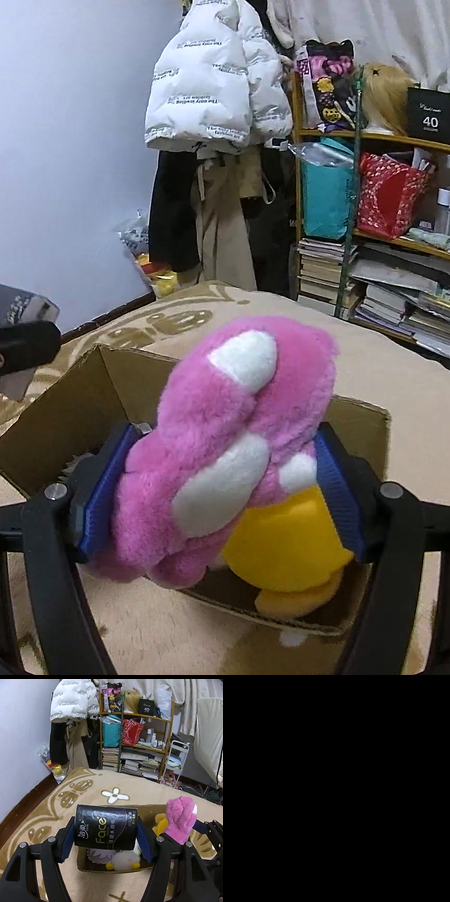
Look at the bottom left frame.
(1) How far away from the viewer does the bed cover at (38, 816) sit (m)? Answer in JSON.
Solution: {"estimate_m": 0.335}
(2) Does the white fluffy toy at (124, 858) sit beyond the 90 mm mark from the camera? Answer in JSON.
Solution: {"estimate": true}
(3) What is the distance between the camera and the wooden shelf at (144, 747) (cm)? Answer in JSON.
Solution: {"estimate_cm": 94.7}
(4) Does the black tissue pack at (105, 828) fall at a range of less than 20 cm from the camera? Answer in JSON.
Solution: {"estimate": true}
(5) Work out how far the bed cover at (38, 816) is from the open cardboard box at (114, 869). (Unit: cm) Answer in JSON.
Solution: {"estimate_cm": 34.0}
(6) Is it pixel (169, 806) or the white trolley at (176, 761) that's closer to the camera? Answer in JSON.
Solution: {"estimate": "pixel (169, 806)"}
